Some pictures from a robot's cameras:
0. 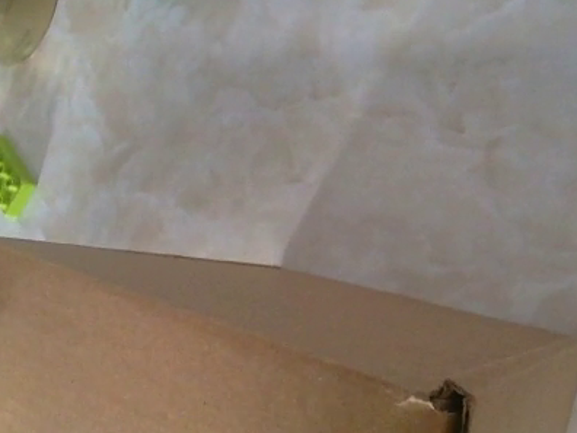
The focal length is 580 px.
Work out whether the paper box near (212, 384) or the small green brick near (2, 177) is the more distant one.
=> the small green brick
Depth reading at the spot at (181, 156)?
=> about 0.351 m
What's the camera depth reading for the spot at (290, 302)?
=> about 0.166 m
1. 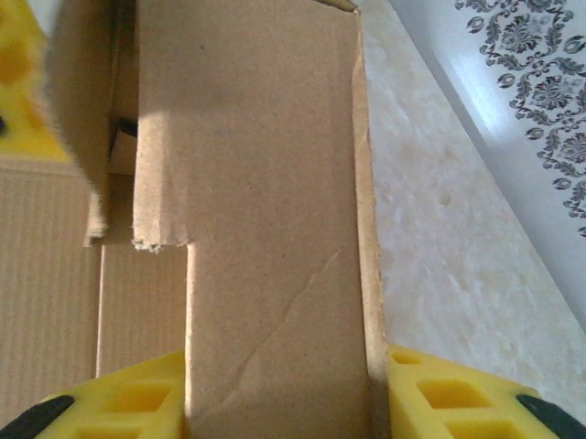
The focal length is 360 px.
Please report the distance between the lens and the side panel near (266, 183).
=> about 0.073 m
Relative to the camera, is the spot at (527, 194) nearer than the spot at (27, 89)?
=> no
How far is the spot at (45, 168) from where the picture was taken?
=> about 0.174 m
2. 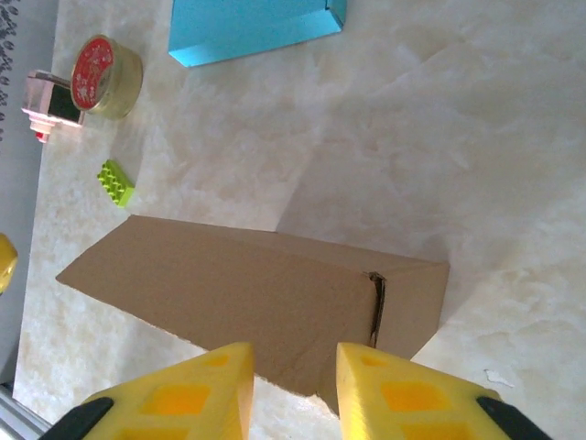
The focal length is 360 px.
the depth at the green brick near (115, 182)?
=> about 0.449 m
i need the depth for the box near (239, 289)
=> about 0.161 m
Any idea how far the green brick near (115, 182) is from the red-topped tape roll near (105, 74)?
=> about 0.131 m
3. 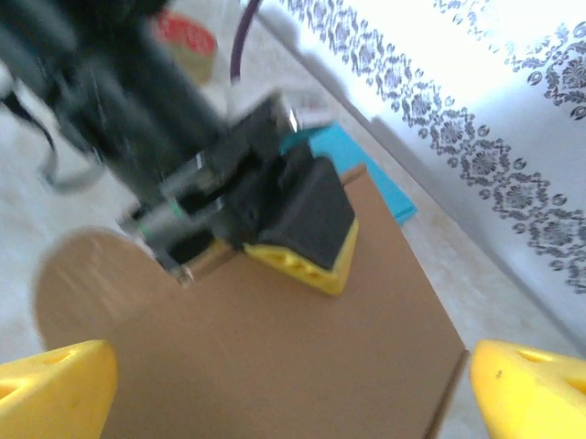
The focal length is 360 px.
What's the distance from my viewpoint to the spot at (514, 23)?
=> about 0.402 m
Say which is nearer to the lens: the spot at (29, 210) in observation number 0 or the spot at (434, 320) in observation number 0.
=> the spot at (434, 320) in observation number 0
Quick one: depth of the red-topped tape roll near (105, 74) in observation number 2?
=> about 0.437 m
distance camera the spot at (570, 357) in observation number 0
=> about 0.174 m
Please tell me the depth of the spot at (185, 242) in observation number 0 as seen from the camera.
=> about 0.338 m
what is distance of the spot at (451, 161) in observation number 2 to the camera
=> about 0.260 m
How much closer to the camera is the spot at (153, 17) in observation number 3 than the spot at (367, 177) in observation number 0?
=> 0.133 m
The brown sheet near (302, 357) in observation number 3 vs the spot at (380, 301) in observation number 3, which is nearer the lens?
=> the brown sheet near (302, 357) in observation number 3
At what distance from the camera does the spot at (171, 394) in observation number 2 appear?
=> about 0.070 m
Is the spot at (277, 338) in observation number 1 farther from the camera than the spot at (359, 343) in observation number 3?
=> no
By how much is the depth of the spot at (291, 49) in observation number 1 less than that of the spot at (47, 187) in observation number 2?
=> 0.490 m
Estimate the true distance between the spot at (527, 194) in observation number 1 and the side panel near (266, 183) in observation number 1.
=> about 0.403 m
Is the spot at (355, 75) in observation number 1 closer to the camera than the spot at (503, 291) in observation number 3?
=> yes
